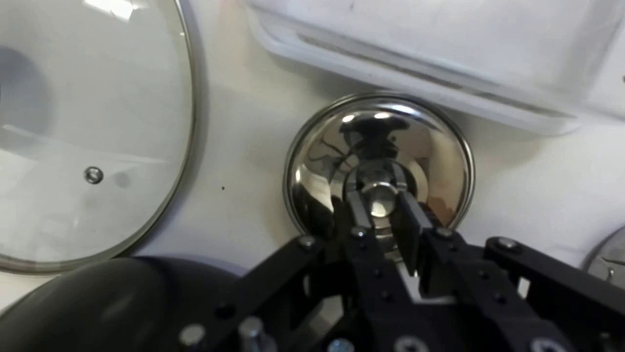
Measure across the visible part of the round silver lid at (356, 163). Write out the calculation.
True size ≈ 9.5 cm
Edge pixels: (287, 158), (474, 172)
Size in pixels = √((474 − 287)² + (172 − 158)²) = 188 px
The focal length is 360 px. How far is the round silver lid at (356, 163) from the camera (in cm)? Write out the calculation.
Depth = focal length × true size / size in pixels = 360 × 9.5 / 188 = 18.2 cm
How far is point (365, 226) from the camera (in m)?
0.135
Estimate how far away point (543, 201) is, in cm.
19.3
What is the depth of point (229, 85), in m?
0.199
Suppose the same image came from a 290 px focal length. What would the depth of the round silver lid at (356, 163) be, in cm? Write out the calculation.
Depth = focal length × true size / size in pixels = 290 × 9.5 / 188 = 14.7 cm
